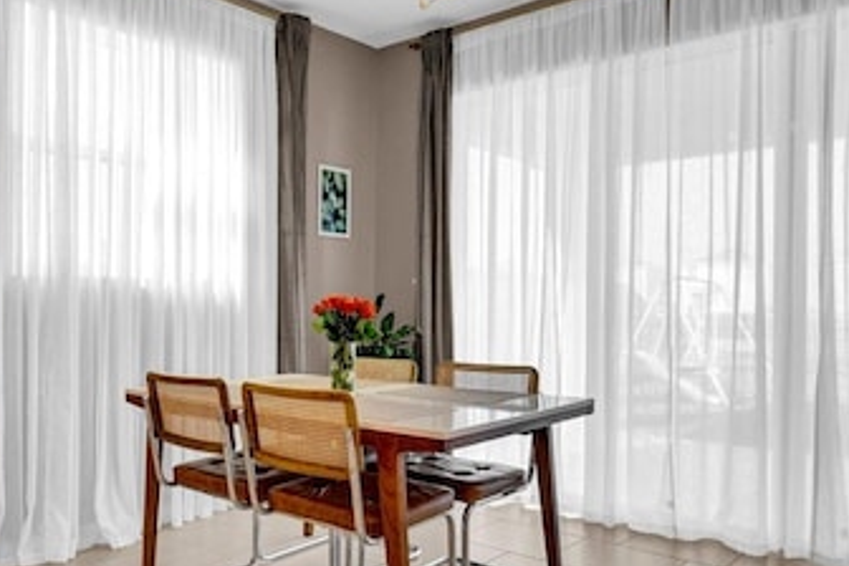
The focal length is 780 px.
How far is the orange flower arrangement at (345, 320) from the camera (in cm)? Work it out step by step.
Edges: (312, 314), (377, 314)
Real span ≈ 23.8 cm
Span in pixels = 377 − 312 = 65 px
Distance = focal length × real span ÷ span in pixels = 780 × 23.8 ÷ 65 = 285.6 cm
